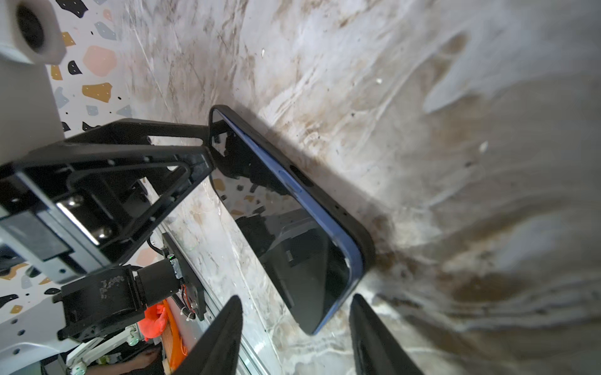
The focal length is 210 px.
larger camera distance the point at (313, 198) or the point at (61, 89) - The point at (61, 89).
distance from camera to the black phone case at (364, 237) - 9.3 cm.
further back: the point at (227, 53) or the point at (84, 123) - The point at (84, 123).
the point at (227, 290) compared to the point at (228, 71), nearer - The point at (228, 71).
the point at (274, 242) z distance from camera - 13.1 cm.
